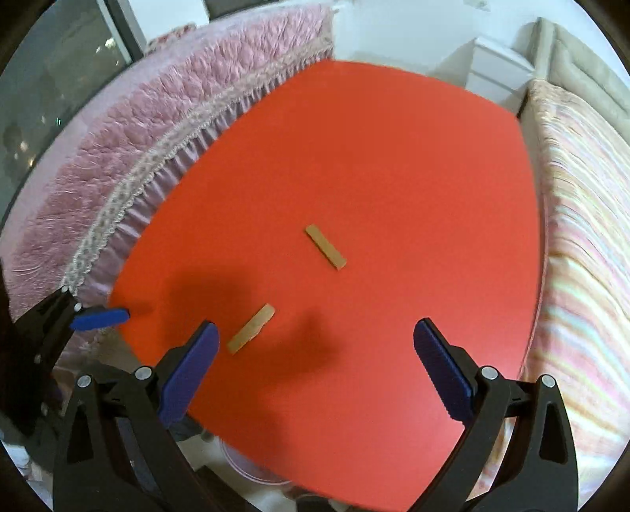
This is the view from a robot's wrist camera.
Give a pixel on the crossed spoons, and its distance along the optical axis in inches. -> not found
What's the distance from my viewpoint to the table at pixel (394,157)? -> 12.0 inches
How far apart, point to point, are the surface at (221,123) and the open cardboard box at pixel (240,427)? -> not visible
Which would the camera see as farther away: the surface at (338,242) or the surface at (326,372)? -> the surface at (338,242)
